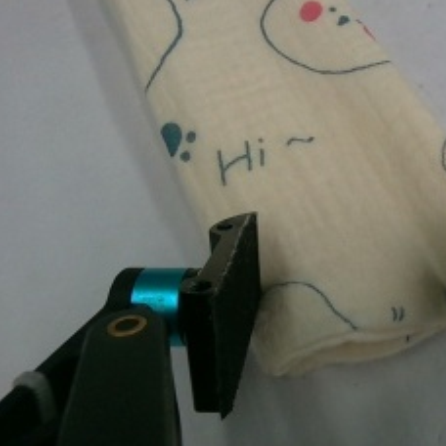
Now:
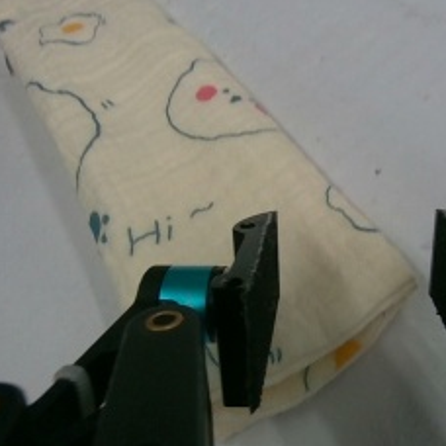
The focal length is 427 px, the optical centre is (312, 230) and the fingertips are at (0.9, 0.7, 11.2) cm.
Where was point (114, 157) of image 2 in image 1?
[199, 63]
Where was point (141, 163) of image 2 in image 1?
[230, 74]
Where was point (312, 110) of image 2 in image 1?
[416, 55]
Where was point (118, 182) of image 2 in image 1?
[205, 94]
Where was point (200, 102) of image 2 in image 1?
[302, 20]
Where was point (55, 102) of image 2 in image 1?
out of view
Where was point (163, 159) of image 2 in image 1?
[254, 74]
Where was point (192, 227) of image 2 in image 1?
[288, 157]
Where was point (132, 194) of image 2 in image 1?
[220, 109]
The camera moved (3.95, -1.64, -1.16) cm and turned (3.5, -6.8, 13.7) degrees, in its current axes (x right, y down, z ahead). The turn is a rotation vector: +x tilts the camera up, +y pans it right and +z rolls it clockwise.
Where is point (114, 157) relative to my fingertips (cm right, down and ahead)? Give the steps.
In image 1: (199, 63)
Lens distortion: small
Without the rotation = (199, 63) rotated by (-3.5, 6.8, -13.7) degrees = (222, 120)
Disparity in x = 222 − 114 = 108 px
Pixels from centre = 222 − 312 = -90 px
Depth = (focal length × move right − pixels from centre × move ahead) / disparity = (427 × 3.95 − (-90) × (-1.16)) / 108 = (1686.65 − 104.4) / 108 = 1582.25 / 108 = 14.7 cm
Right of the camera = (x − centre x) × depth / focal length = (114 − 312) × 14.7 / 427 = -6.8 cm
Down from the camera = (y − centre y) × depth / focal length = (157 − 230) × 14.7 / 427 = -2.5 cm
From the fingertips = (right, down, depth) − fingertips = (-6.8, -2.5, 14.7) − (0.9, 0.7, 11.2) = (-7.7, -3.2, 3.5) cm
Would closing now pinch that exact spot? no
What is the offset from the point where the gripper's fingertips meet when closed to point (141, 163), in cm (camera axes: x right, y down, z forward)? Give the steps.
In image 1: (230, 74)
Lens distortion: small
Without the rotation = (230, 74) rotated by (-3.5, 6.8, -13.7) degrees = (252, 122)
Disparity in x = 252 − 141 = 111 px
Pixels from centre = 252 − 312 = -60 px
Depth = (focal length × move right − pixels from centre × move ahead) / disparity = (427 × 3.95 − (-60) × (-1.16)) / 111 = (1686.65 − 69.6) / 111 = 1617.05 / 111 = 14.6 cm
Right of the camera = (x − centre x) × depth / focal length = (141 − 312) × 14.6 / 427 = -5.8 cm
Down from the camera = (y − centre y) × depth / focal length = (163 − 230) × 14.6 / 427 = -2.3 cm
From the fingertips = (right, down, depth) − fingertips = (-5.8, -2.3, 14.6) − (0.9, 0.7, 11.2) = (-6.7, -3.0, 3.4) cm
Would closing now pinch that exact spot? no
